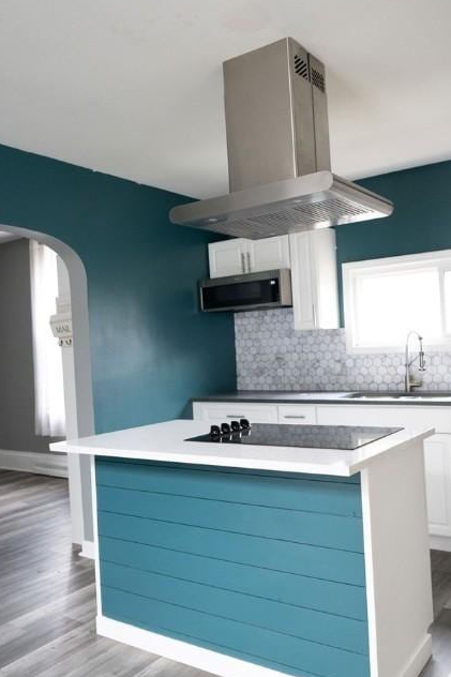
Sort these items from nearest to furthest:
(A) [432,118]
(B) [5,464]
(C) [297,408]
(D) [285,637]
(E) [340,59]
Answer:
(D) [285,637] → (E) [340,59] → (A) [432,118] → (C) [297,408] → (B) [5,464]

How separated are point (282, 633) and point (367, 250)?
3.15 metres

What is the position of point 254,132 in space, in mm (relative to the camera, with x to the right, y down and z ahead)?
(127, -903, 2620)

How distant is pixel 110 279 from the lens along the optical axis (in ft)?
13.8

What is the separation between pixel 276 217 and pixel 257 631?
1.76 meters

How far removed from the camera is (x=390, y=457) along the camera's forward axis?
2258 millimetres

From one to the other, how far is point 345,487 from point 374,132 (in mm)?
2390

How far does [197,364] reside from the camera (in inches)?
197

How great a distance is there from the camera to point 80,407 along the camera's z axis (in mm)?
4045

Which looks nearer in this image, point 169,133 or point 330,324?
point 169,133

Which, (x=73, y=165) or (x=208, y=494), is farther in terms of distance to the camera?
(x=73, y=165)

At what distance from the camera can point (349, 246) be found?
477cm

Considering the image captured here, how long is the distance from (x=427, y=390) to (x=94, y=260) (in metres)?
2.56

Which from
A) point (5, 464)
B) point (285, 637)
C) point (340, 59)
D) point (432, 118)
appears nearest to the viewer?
point (285, 637)

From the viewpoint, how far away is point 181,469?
2582mm

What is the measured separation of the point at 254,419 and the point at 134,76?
2.55 meters

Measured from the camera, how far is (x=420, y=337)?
4362 mm

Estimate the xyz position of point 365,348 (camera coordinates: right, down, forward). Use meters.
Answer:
(1.10, 0.08, 4.66)

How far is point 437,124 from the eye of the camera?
3548 mm

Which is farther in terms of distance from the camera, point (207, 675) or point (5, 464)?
point (5, 464)

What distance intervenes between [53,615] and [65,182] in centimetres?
258

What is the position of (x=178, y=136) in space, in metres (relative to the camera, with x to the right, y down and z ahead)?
(-0.28, -1.20, 3.57)

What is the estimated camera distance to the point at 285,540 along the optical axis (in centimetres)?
227
